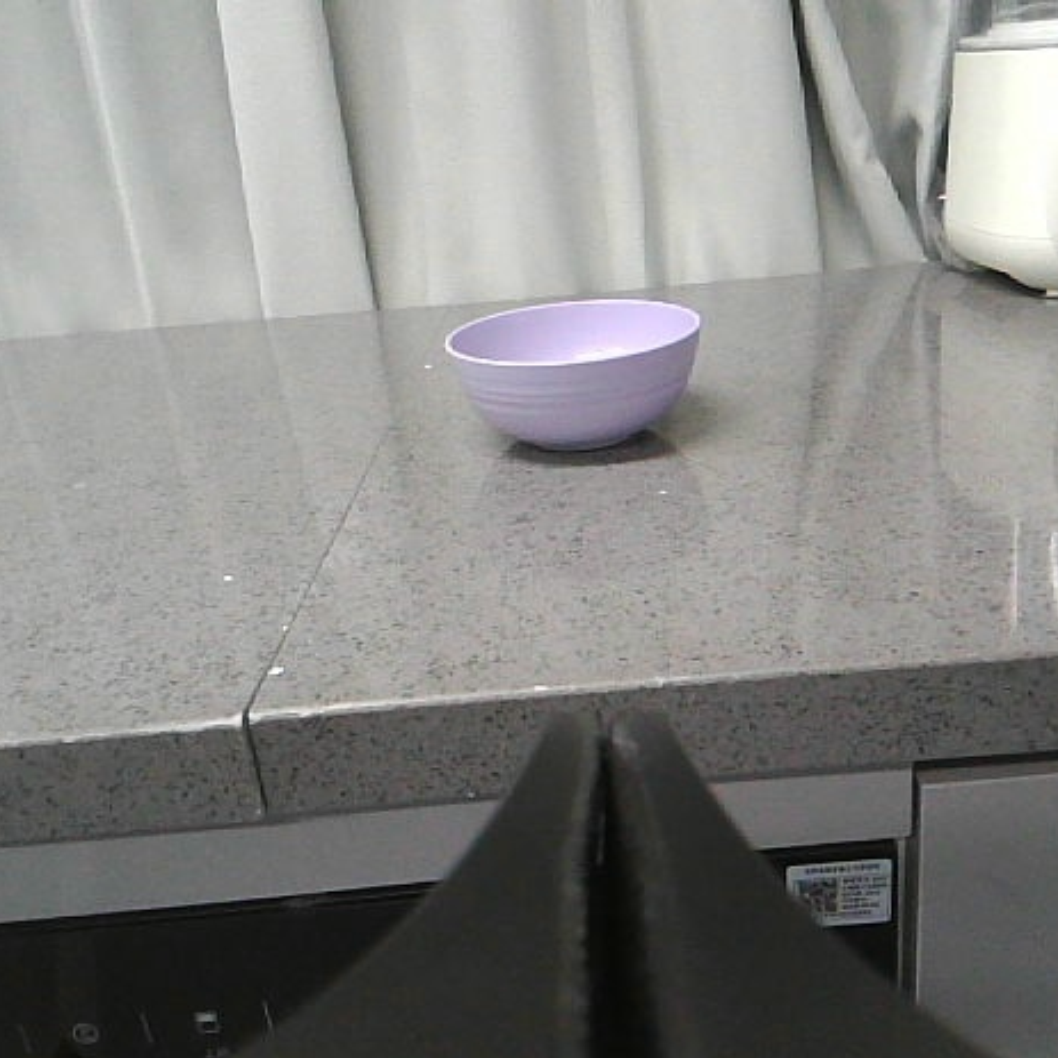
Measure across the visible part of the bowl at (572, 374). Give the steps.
Real size ≈ 11.3 cm
Edges: (460, 374), (688, 374)
Apparent size = 688 − 460 = 228 px
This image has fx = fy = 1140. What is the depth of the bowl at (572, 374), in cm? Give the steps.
Distance = focal length × real size / apparent size = 1140 × 11.3 / 228 = 56.5 cm
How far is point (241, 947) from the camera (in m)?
0.433
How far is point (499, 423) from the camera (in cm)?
57.1
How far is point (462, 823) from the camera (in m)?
0.407
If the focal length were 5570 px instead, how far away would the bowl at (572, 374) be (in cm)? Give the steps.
Distance = focal length × real size / apparent size = 5570 × 11.3 / 228 = 276.1 cm
